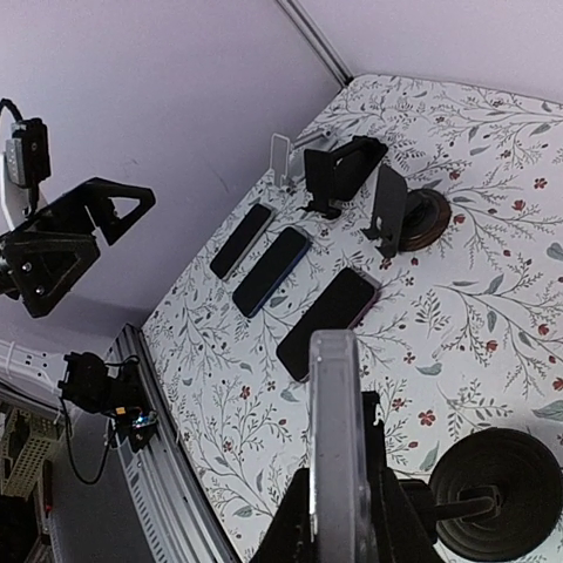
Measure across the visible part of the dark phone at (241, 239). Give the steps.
True span ~ 14.6 cm
Edges: (216, 274), (266, 206)
Span in pixels = sqrt((266 - 216)**2 + (274 - 206)**2) = 84 px
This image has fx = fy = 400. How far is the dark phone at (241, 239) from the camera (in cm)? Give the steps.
Distance from the camera = focal length * true span / span in pixels = 400 * 14.6 / 84 = 69.5 cm
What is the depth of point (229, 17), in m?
0.637
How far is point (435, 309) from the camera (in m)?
0.421
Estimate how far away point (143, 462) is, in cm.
55.0
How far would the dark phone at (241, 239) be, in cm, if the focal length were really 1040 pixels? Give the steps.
Distance from the camera = focal length * true span / span in pixels = 1040 * 14.6 / 84 = 180.8 cm
